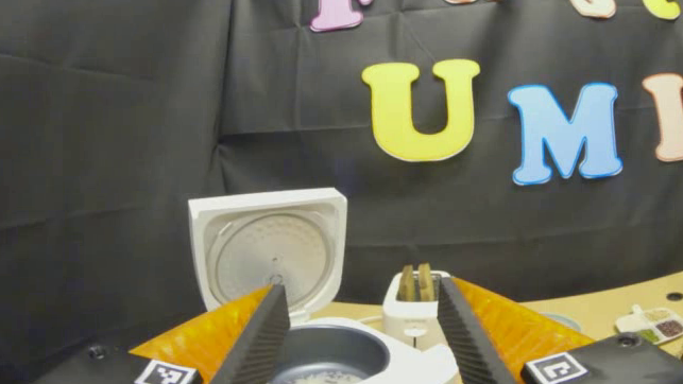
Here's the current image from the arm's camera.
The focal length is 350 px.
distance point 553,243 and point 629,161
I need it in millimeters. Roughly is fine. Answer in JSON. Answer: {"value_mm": 247}
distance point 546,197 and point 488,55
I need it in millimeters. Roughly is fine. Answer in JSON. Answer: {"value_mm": 342}
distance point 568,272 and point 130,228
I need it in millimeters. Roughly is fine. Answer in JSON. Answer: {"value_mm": 978}
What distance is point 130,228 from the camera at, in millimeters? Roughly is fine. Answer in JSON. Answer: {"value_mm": 701}
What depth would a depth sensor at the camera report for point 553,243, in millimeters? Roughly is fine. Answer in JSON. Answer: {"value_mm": 584}
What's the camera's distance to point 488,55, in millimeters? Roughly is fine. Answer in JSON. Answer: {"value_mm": 577}
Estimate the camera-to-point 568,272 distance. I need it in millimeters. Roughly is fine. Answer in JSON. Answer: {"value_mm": 580}
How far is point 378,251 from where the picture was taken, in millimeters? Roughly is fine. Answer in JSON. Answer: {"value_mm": 700}
